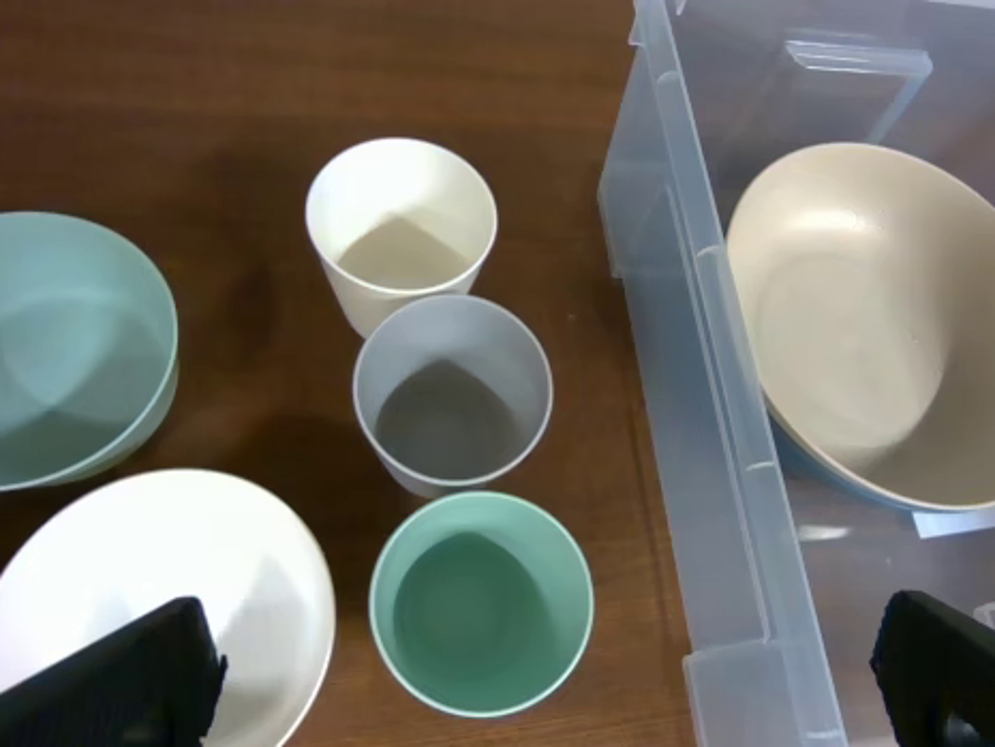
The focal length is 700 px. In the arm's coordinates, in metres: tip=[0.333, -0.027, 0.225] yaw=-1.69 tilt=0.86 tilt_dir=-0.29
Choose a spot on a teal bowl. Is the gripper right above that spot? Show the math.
Teal bowl: at (16, 352)
Where the gripper would land: (448, 658)
Error right in the picture ≈ -0.204 m
Error up in the picture ≈ 0.126 m
Picture right, in the arm's axes = (cos(yaw), sin(yaw)) = (cos(-1.69), sin(-1.69)) = (-0.119, -0.993)
Picture up, in the arm's axes = (-sin(yaw), cos(yaw)) = (0.993, -0.119)
Move = error right * picture right + error up * picture up = -0.204 * (-0.119, -0.993) + 0.126 * (0.993, -0.119) = (0.149, 0.188) m
Goal = tip + move = (0.333, -0.027) + (0.149, 0.188) = (0.482, 0.161) m
Length of the move = sqrt(0.149^2 + 0.188^2) = 0.240 m
Lined up (within 0.02 m)? 0.240 >= 0.02, so no
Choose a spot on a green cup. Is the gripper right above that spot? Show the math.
Green cup: at (482, 600)
Where the gripper would land: (448, 658)
Error right in the picture ≈ 0.013 m
Error up in the picture ≈ 0.025 m
Picture right, in the arm's axes = (cos(yaw), sin(yaw)) = (cos(-1.69), sin(-1.69)) = (-0.119, -0.993)
Picture up, in the arm's axes = (-sin(yaw), cos(yaw)) = (0.993, -0.119)
Move = error right * picture right + error up * picture up = 0.013 * (-0.119, -0.993) + 0.025 * (0.993, -0.119) = (0.023, -0.016) m
Goal = tip + move = (0.333, -0.027) + (0.023, -0.016) = (0.356, -0.043) m
Length of the move = sqrt(0.023^2 + (-0.016)^2) = 0.028 m
Lined up (within 0.02 m)? 0.028 >= 0.02, so no
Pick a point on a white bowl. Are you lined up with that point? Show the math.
White bowl: at (157, 536)
Where the gripper would land: (448, 658)
Error right in the picture ≈ -0.123 m
Error up in the picture ≈ 0.045 m
Picture right, in the arm's axes = (cos(yaw), sin(yaw)) = (cos(-1.69), sin(-1.69)) = (-0.119, -0.993)
Picture up, in the arm's axes = (-sin(yaw), cos(yaw)) = (0.993, -0.119)
Move = error right * picture right + error up * picture up = -0.123 * (-0.119, -0.993) + 0.045 * (0.993, -0.119) = (0.059, 0.117) m
Goal = tip + move = (0.333, -0.027) + (0.059, 0.117) = (0.392, 0.090) m
Length of the move = sqrt(0.059^2 + 0.117^2) = 0.131 m
Lined up (within 0.02 m)? 0.131 >= 0.02, so no
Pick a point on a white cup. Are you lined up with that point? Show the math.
White cup: at (403, 225)
Where the gripper would land: (448, 658)
Error right in the picture ≈ -0.038 m
Error up in the picture ≈ 0.200 m
Picture right, in the arm's axes = (cos(yaw), sin(yaw)) = (cos(-1.69), sin(-1.69)) = (-0.119, -0.993)
Picture up, in the arm's axes = (-sin(yaw), cos(yaw)) = (0.993, -0.119)
Move = error right * picture right + error up * picture up = -0.038 * (-0.119, -0.993) + 0.200 * (0.993, -0.119) = (0.203, 0.014) m
Goal = tip + move = (0.333, -0.027) + (0.203, 0.014) = (0.536, -0.013) m
Length of the move = sqrt(0.203^2 + 0.014^2) = 0.203 m
Lined up (within 0.02 m)? 0.203 >= 0.02, so no
